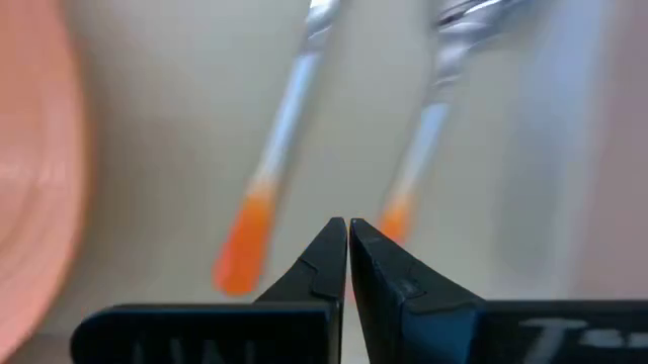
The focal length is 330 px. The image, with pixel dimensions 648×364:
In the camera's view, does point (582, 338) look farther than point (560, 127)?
No

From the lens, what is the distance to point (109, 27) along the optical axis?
137 mm

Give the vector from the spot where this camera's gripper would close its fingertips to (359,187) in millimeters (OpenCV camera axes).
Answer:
(7, -16, 49)

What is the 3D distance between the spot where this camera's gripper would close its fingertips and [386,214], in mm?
56

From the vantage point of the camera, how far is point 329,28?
5.50 inches

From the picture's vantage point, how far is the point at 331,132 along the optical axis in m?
0.15

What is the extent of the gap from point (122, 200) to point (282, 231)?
7.7 cm

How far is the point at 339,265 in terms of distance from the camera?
71 millimetres

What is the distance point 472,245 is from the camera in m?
0.16

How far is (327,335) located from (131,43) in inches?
6.02

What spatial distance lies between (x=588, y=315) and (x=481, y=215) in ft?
0.45

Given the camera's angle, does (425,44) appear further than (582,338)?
Yes

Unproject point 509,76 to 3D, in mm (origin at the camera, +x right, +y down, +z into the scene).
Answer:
(84, -48, 145)

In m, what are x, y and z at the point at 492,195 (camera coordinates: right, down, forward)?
(0.083, 0.006, 0.158)

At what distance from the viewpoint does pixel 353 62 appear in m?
0.14

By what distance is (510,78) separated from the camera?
0.476ft

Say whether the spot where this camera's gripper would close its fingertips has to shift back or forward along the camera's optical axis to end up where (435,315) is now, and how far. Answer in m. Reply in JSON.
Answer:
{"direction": "back", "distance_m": 0.061}

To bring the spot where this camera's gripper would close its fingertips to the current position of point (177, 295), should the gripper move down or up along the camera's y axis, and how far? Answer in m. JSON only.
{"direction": "down", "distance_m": 0.038}

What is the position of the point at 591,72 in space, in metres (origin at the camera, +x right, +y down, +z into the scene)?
(0.127, -0.052, 0.152)

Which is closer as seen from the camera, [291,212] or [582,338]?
[582,338]

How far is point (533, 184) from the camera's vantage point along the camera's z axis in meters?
0.16

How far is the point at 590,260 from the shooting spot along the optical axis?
7.13 inches

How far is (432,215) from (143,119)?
143 mm

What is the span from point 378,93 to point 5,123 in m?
0.16

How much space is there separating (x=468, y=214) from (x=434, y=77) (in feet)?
0.23
